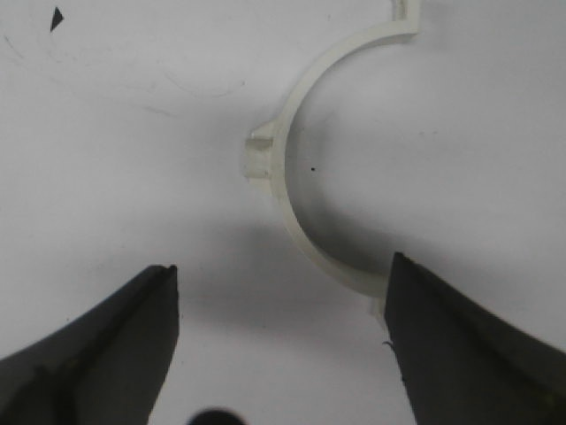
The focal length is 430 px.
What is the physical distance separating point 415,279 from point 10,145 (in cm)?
18.1

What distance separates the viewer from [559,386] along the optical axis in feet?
0.209

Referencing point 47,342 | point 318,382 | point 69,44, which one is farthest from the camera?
point 318,382

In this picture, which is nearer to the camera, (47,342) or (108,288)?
(47,342)

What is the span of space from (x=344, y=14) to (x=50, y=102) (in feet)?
0.449

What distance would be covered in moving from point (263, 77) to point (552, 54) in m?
0.136

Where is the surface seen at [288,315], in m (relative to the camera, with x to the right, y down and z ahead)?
(0.002, 0.059, 0.210)

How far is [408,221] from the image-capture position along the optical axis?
0.210 m

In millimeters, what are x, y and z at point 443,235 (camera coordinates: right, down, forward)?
(78, 21, 211)

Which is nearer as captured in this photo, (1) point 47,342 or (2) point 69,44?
(1) point 47,342

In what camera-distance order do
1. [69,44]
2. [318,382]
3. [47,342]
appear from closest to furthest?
[47,342] < [69,44] < [318,382]

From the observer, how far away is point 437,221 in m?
0.211

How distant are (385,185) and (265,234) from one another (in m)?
0.062

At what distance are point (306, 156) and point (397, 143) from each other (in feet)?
0.143

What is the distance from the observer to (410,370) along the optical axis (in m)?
0.112

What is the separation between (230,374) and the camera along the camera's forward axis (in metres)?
0.211

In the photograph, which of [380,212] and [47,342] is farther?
[380,212]

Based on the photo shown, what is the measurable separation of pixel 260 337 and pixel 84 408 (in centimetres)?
14.4

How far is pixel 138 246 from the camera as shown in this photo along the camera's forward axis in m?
0.203

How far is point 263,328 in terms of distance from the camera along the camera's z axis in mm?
210

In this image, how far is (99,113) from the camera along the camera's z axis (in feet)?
0.640

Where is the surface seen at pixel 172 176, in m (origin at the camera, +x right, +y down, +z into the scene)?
(-0.051, -0.007, 0.200)

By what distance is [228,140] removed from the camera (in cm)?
20.0
